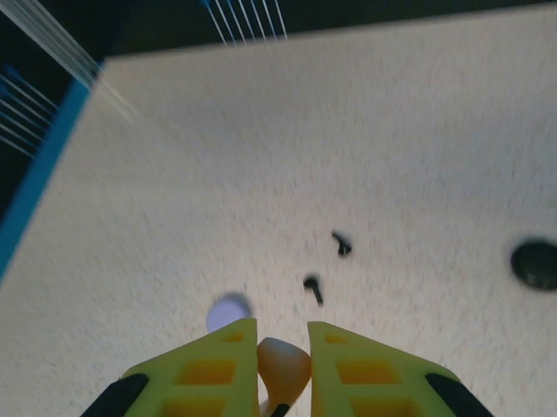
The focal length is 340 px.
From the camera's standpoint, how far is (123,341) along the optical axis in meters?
0.411

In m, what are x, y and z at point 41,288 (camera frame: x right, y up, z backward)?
(-0.340, -0.110, -0.480)

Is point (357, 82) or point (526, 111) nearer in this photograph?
point (526, 111)

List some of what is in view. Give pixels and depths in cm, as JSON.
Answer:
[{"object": "round black case", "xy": [535, 263], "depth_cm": 30.8}, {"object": "pale pink earbud", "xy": [283, 365], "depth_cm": 9.0}]

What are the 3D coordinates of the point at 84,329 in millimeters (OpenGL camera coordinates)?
(-250, -151, -432)

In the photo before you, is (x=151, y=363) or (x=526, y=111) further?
(x=526, y=111)

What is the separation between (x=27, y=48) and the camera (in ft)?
1.977

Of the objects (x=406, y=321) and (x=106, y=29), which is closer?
(x=406, y=321)

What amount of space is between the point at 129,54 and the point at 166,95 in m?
0.167

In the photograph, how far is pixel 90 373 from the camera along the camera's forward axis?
0.406 metres

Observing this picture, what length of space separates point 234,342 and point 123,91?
0.653 m

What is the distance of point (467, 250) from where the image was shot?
34.5 centimetres

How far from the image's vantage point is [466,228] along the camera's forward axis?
35.3 centimetres

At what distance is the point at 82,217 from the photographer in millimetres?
515

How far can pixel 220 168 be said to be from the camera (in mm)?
477

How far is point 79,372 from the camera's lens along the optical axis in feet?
1.348

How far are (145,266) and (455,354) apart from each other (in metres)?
0.369

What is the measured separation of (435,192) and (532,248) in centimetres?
10.5
